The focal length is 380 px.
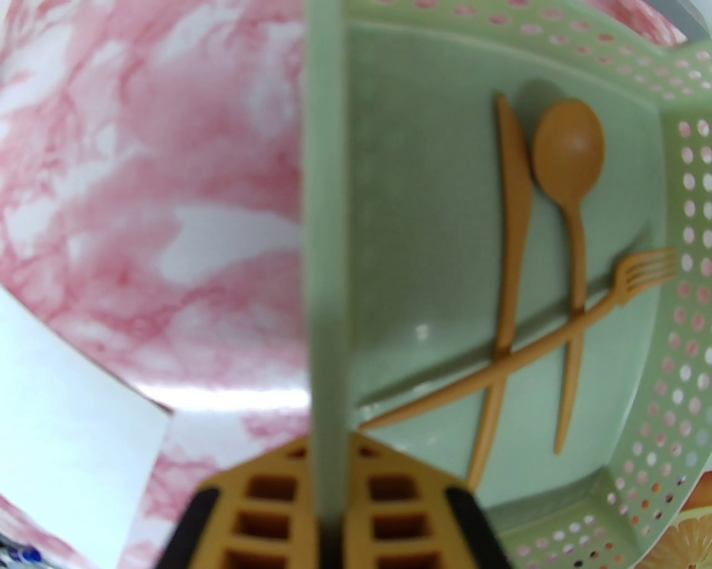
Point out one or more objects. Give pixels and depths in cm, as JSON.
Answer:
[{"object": "spoon", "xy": [567, 149], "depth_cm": 11.0}, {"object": "fork", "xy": [645, 267], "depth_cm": 13.3}, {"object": "knife", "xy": [514, 221], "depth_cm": 12.7}]

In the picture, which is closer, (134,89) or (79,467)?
(134,89)

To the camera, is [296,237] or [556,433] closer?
[296,237]

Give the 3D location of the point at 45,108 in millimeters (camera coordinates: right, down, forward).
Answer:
(-132, -73, 114)

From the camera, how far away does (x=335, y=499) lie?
0.180 feet

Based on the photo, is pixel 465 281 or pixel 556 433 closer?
pixel 465 281

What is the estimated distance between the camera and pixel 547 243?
0.438 feet

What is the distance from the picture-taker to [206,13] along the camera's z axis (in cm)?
11.5

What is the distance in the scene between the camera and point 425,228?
129 mm

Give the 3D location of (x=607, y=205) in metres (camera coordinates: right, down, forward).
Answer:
(0.126, -0.029, 0.133)

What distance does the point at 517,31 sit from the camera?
3.97 inches

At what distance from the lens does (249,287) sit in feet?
0.440

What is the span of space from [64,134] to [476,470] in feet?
0.793

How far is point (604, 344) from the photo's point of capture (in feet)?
0.488

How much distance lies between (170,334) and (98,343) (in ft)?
0.124

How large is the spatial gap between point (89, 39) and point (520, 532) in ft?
1.162

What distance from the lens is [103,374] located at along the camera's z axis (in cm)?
13.5

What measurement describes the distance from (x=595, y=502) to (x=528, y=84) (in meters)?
0.260
